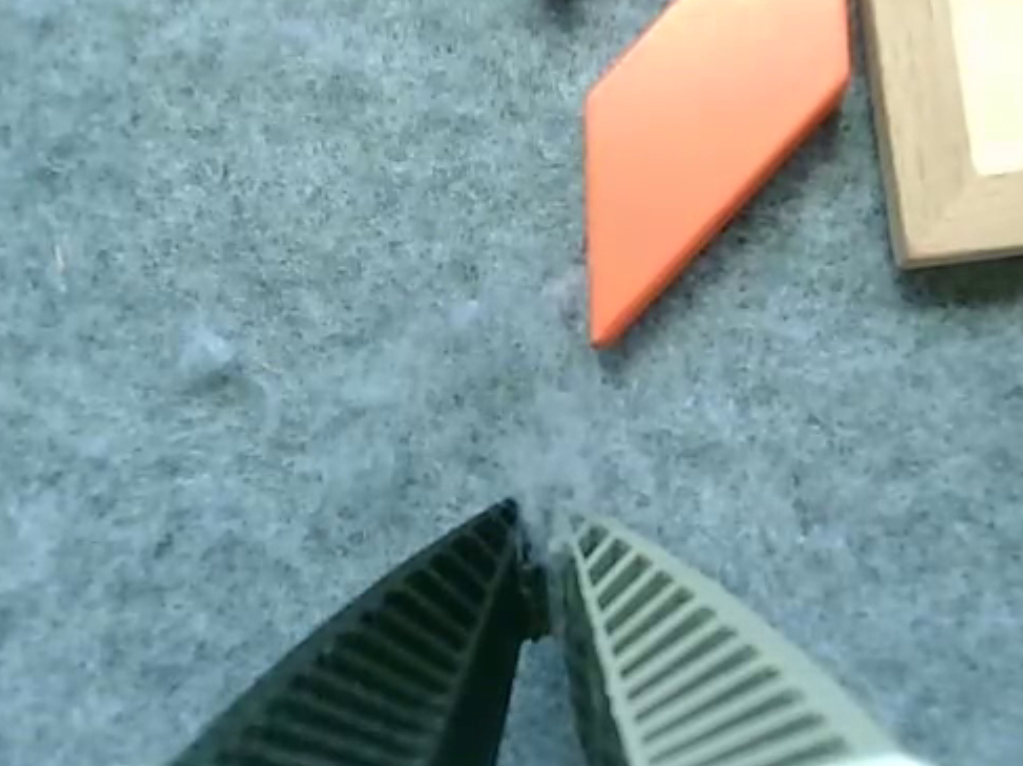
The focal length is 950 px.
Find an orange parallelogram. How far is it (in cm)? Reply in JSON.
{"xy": [734, 76], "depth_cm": 12.6}
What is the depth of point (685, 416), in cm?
13.4
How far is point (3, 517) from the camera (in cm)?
14.7
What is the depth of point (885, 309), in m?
0.131
